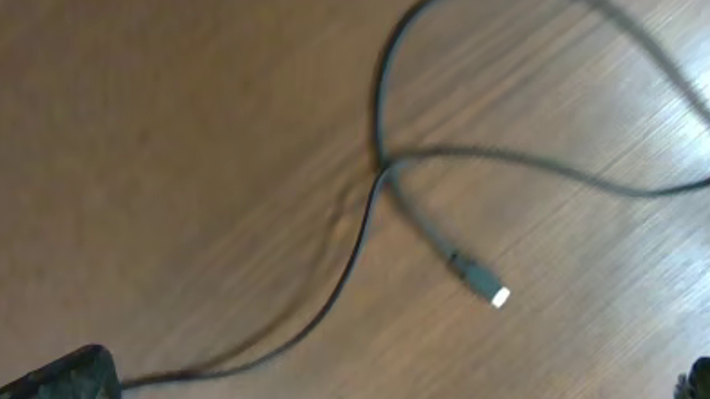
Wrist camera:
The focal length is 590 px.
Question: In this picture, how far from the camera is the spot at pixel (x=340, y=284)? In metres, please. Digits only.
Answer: 0.307

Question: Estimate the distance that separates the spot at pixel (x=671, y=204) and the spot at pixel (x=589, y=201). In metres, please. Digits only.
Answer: 0.053

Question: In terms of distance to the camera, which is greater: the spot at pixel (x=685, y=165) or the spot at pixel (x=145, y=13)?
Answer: spot at pixel (x=685, y=165)

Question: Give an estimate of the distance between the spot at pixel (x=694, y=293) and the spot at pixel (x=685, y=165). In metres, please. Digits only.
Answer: 0.080

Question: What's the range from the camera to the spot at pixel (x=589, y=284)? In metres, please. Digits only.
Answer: 0.329

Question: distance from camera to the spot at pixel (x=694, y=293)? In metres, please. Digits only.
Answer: 0.338

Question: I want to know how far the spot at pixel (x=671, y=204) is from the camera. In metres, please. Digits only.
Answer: 0.326

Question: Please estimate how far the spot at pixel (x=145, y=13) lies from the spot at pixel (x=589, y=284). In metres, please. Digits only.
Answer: 0.273

